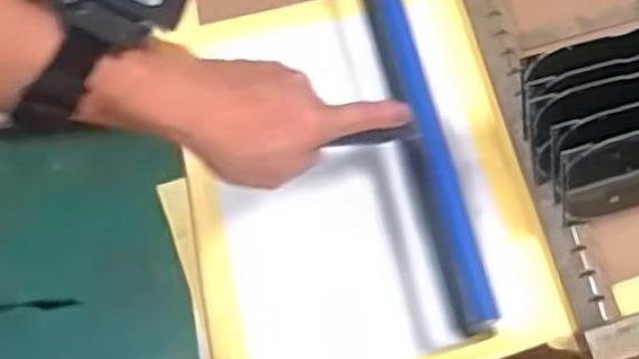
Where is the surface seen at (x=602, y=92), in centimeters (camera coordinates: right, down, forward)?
(19.2, -5.9, 51.4)

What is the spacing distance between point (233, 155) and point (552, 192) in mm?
245

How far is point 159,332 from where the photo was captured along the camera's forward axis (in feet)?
4.74

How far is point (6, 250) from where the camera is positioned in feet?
5.04

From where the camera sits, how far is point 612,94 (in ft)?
1.68

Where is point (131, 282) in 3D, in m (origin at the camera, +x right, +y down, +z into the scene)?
(-0.315, 0.176, 1.494)

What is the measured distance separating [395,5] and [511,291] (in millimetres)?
253

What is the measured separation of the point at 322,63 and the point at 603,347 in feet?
1.10

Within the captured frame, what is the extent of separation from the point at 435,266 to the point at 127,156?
108.9cm

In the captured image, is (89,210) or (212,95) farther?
(89,210)

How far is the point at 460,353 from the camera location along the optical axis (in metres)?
0.57

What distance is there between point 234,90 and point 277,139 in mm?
39

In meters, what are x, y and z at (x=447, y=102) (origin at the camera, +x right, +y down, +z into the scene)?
(0.106, -0.063, 0.640)

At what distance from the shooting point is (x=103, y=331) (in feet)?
4.78

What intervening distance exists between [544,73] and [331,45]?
0.23m

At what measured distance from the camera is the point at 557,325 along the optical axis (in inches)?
22.01

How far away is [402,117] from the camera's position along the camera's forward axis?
1.832ft

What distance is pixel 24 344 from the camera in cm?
145.1

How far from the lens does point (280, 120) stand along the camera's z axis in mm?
497
